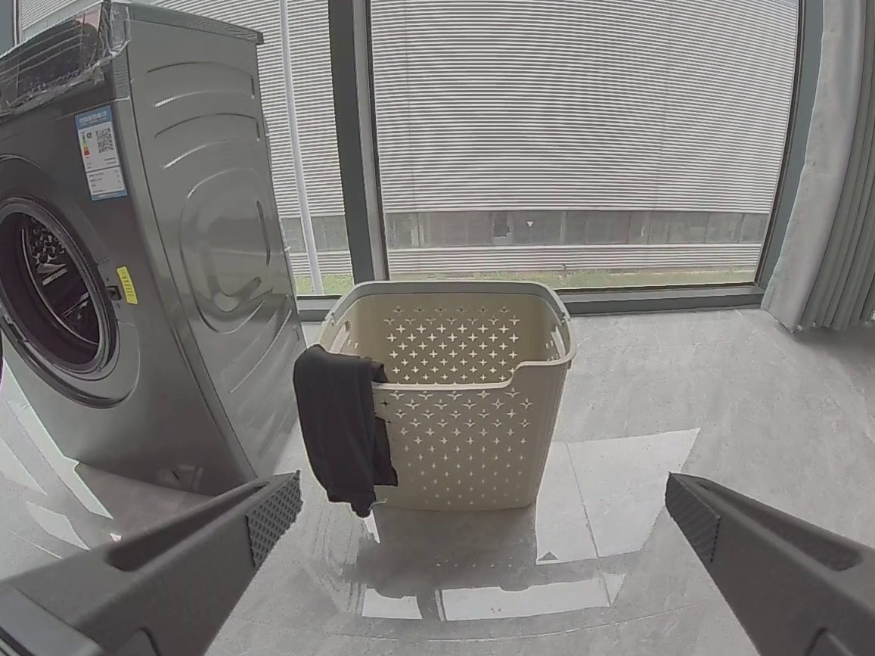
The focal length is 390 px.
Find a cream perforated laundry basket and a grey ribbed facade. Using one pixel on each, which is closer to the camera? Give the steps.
Cream perforated laundry basket: at (474, 355), depth ≈ 77.4 cm
Grey ribbed facade: at (560, 88), depth ≈ 106.7 cm
Comparison: 77.4 < 106.7
Closer to the camera: cream perforated laundry basket
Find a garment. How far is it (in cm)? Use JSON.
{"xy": [348, 448], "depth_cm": 48.8}
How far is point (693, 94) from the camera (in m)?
1.074
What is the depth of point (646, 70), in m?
1.046
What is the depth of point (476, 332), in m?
0.753
